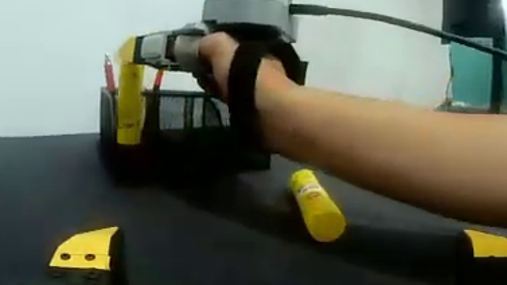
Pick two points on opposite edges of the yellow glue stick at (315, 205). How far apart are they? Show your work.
True size: about 2.7 cm
Edge pixels: (301, 214), (329, 197)
Size in pixels = sqrt((329 - 301)^2 + (214 - 197)^2) = 33 px
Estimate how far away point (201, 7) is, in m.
0.65
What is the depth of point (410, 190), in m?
0.15
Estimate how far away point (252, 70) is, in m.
0.19
